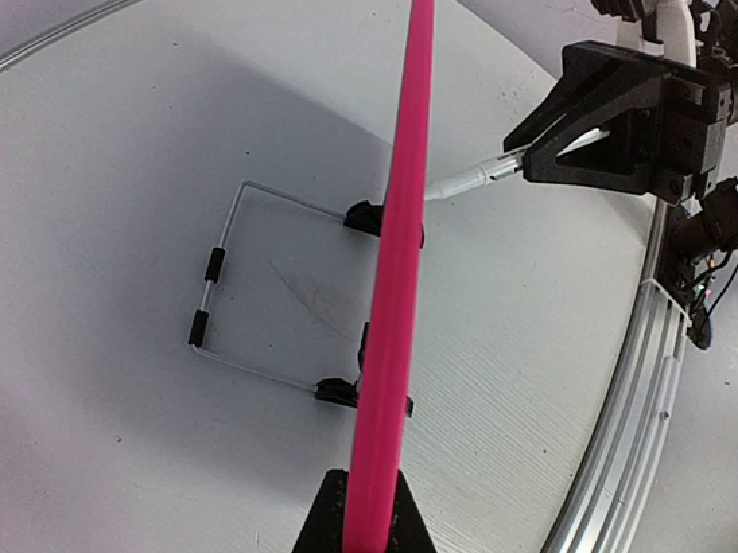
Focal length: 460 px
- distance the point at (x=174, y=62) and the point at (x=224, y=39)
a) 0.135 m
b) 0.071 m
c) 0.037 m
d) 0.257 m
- b
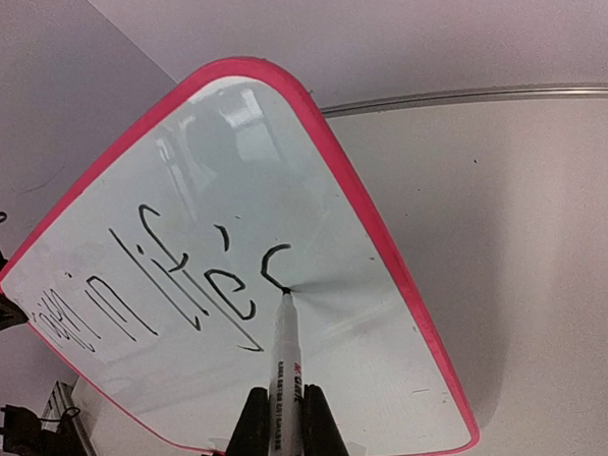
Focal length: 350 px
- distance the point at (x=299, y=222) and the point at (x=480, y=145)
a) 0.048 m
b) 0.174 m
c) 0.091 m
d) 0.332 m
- d
